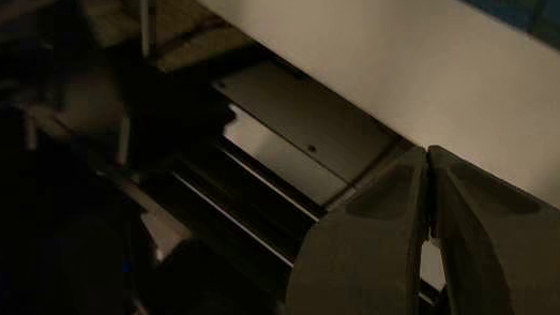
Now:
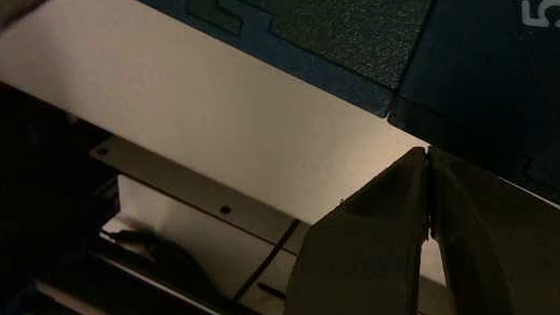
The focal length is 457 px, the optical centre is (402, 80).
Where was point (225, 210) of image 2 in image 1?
[311, 149]
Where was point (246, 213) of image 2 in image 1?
[329, 153]
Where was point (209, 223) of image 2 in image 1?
[297, 156]
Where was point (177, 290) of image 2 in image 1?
[277, 188]
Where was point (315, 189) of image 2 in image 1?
[418, 105]
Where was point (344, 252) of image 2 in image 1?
on the gripper
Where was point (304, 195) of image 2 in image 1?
[407, 110]
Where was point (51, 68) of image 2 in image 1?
out of view
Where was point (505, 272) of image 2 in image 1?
on the gripper
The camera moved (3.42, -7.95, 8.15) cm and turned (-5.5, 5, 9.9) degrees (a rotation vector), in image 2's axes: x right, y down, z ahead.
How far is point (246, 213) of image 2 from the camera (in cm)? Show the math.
Same point in image 1: (329, 153)
Lens distortion: small
Corrected for the turn = (329, 153) rotated by (5.5, -5, -9.9) degrees = (299, 125)
Disparity in y = 125 − 213 = -88 px
Pixels from centre = 125 − 80 = 45 px
Depth = (focal length × move down − pixels from centre × move ahead) / disparity = (457 × (-7.95) − 45 × 8.15) / (-88) = (-3633.15 − 366.75) / (-88) = -3999.9 / (-88) = 45.5 cm
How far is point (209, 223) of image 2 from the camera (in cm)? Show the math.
Same point in image 1: (297, 156)
Lens distortion: small
Corrected for the turn = (297, 156) rotated by (5.5, -5, -9.9) degrees = (267, 133)
Disparity in y = 133 − 223 = -90 px
Pixels from centre = 133 − 80 = 53 px
Depth = (focal length × move down − pixels from centre × move ahead) / disparity = (457 × (-7.95) − 53 × 8.15) / (-90) = (-3633.15 − 431.95) / (-90) = -4065.1 / (-90) = 45.2 cm
